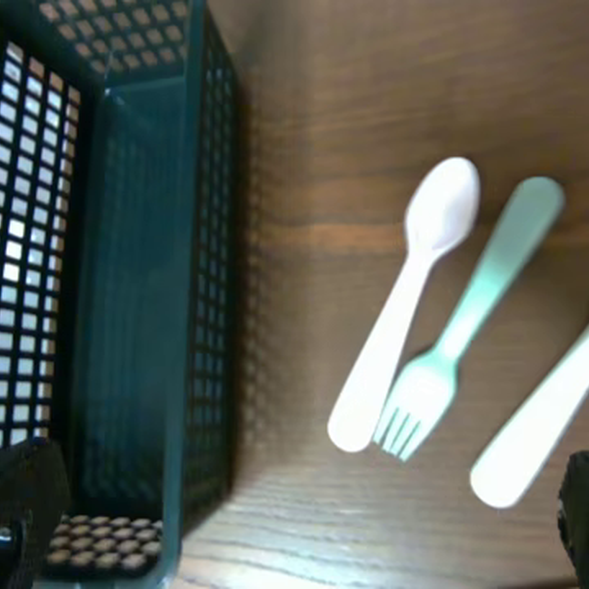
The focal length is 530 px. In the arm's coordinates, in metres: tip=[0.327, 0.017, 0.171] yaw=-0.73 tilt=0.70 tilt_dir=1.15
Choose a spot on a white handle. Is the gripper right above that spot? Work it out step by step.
White handle: at (508, 465)
Where the gripper would land: (401, 441)
Error right in the image ~ 0.050 m
Error up in the image ~ -0.011 m
Image right, in the arm's axes = (cos(yaw), sin(yaw)) = (cos(-0.73), sin(-0.73)) = (0.745, -0.667)
Image up, in the arm's axes = (-sin(yaw), cos(yaw)) = (0.667, 0.745)
Move = error right * image right + error up * image up = 0.050 * (0.745, -0.667) + (-0.011) * (0.667, 0.745) = (0.030, -0.042) m
Target = tip + move = (0.327, 0.017) + (0.030, -0.042) = (0.357, -0.025) m
Length of the move = sqrt(0.030**2 + (-0.042)**2) = 0.052 m
Lined up (within 0.02 m)? 0.052 >= 0.02, so no
